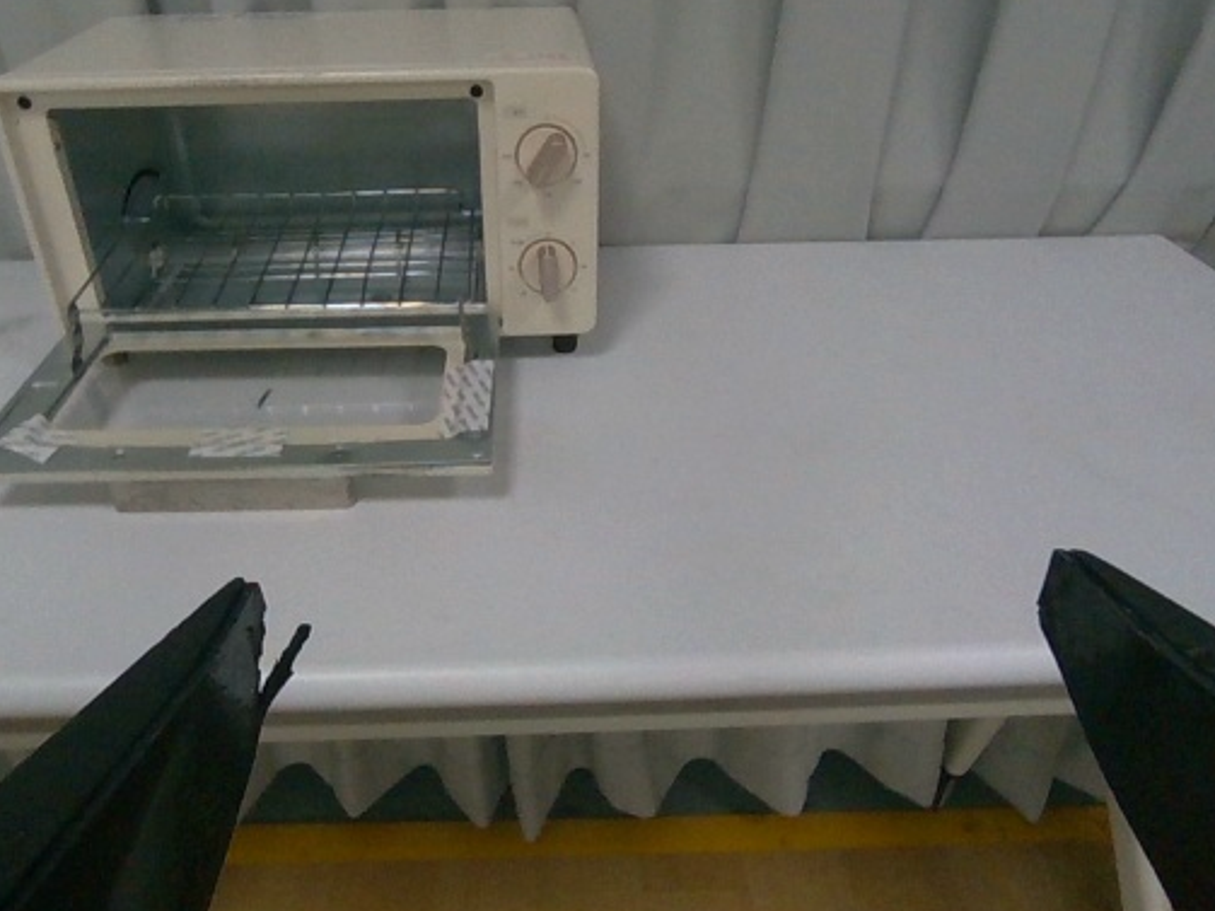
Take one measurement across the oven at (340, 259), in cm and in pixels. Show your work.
Physical size ≈ 35.1 cm
Edges: (37, 259), (595, 259)
Size in the image = 595 − 37 = 558 px
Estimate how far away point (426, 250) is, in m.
0.732
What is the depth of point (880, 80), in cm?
74.3
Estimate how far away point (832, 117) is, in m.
0.756
